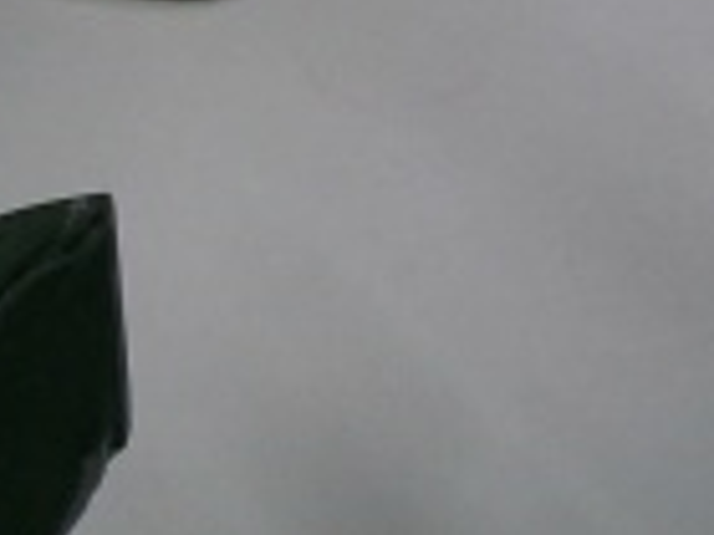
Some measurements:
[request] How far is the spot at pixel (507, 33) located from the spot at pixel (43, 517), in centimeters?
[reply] 12.1cm
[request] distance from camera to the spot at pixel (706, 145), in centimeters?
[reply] 15.6cm
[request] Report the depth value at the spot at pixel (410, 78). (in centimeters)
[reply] 17.7cm
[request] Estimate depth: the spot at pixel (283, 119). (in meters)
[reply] 0.179m
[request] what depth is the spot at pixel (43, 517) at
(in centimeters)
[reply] 8.0cm
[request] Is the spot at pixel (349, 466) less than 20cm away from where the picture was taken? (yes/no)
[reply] yes
